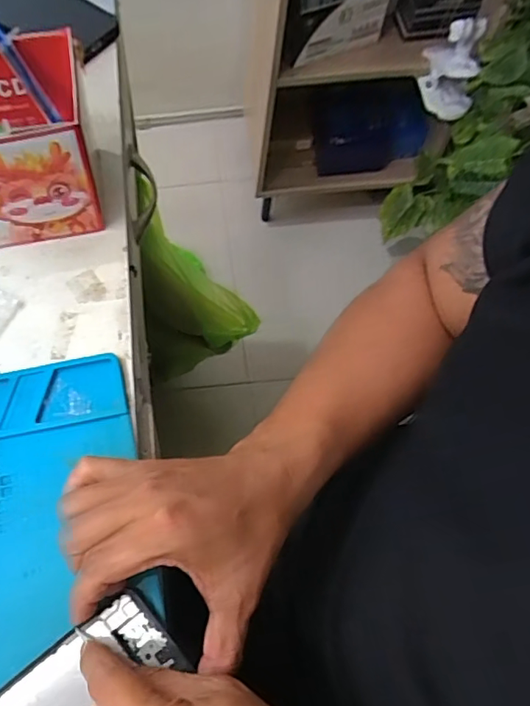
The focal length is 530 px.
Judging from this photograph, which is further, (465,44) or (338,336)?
(465,44)

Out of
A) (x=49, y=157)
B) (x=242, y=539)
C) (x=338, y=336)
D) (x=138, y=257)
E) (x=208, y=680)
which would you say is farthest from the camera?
(x=138, y=257)

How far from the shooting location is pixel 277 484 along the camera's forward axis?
1.014 feet

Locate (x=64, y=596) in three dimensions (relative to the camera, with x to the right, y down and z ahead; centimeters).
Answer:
(-12.3, 15.0, 28.7)

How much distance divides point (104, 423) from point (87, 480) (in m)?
0.059

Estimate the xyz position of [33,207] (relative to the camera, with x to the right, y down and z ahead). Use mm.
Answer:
(-176, -105, 402)

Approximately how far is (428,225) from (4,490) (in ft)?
3.705

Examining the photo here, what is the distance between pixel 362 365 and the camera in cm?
39.2

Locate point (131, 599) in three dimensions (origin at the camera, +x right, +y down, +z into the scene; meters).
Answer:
(-0.080, 0.149, 0.288)

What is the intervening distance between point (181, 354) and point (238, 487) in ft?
2.276

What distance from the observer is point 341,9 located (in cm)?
108.4

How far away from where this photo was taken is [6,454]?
332 millimetres

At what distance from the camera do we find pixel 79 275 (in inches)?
16.39

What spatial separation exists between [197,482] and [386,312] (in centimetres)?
19.9

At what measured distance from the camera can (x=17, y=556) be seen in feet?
0.975

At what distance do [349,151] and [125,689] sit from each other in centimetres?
131.6

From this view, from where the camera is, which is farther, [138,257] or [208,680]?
[138,257]

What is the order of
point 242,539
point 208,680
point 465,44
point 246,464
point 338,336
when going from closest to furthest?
point 208,680
point 242,539
point 246,464
point 338,336
point 465,44

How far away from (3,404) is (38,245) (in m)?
0.144

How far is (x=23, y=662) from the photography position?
0.261m

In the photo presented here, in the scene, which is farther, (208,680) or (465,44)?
(465,44)

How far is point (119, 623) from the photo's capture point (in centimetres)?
28.0

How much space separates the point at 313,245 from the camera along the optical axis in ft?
4.779
